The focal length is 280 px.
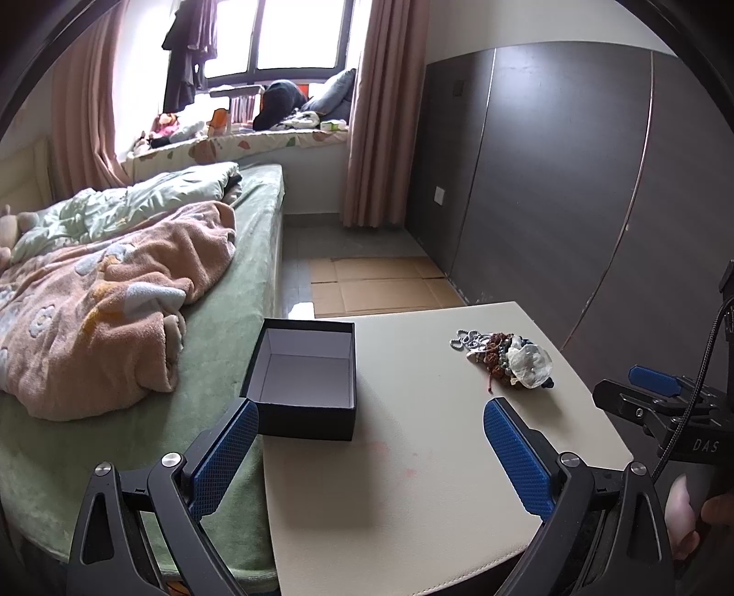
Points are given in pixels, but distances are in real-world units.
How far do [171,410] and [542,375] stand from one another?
437mm

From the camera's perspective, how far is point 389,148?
1.42 meters

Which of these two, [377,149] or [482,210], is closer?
[482,210]

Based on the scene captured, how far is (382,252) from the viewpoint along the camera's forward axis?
155.6 centimetres

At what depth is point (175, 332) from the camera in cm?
28.4

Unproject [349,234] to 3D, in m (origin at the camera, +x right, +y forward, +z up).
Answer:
(-0.120, 1.692, 0.518)

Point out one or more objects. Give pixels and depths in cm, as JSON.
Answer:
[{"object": "dark wardrobe wall", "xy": [574, 183], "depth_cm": 58.0}, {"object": "cream table", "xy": [413, 459], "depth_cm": 24.9}, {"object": "bed", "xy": [222, 336], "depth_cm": 34.8}]

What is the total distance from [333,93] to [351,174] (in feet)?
2.21

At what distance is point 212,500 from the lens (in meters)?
0.06

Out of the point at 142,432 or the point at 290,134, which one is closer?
the point at 142,432

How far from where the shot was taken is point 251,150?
133.4 centimetres

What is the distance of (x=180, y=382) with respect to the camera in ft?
0.92

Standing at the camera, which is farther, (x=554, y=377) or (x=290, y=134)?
(x=290, y=134)

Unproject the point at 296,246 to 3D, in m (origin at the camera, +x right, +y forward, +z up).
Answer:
(-0.414, 1.531, 0.411)

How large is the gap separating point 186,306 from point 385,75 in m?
1.54

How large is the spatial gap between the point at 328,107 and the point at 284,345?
5.888 feet

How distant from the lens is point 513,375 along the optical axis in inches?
12.21

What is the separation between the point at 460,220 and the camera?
1208mm
